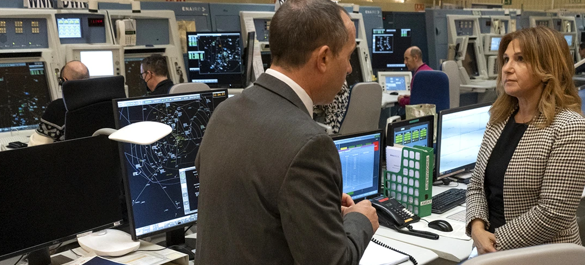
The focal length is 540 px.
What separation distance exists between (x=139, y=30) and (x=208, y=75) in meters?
0.85

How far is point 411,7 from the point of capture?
16622 millimetres

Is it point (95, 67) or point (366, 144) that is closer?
point (366, 144)

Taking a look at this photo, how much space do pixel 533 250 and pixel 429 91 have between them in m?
4.48

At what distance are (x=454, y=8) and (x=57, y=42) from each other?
680 cm

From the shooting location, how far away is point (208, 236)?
4.03ft

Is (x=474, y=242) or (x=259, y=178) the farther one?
(x=474, y=242)

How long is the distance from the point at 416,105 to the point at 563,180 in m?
1.48

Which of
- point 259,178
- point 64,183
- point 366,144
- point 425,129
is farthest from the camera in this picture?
point 425,129

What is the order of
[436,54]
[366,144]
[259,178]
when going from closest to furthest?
[259,178] → [366,144] → [436,54]

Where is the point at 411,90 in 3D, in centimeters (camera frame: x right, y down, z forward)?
(125, -45, 565)

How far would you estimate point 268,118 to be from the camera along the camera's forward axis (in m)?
1.13

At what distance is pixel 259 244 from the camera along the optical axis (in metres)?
1.15

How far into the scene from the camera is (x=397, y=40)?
7575 mm

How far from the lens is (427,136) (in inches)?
115

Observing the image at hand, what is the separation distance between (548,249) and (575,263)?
68 millimetres

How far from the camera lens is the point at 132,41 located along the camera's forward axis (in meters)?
5.35

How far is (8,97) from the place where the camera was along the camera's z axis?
4458 millimetres

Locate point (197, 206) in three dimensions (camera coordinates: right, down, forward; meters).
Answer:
(-0.36, 0.28, 2.02)

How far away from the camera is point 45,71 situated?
15.5ft

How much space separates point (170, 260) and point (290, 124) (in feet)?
3.06

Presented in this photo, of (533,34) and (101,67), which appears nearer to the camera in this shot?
(533,34)

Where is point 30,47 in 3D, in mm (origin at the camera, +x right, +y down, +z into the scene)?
(-2307, -751, 4771)
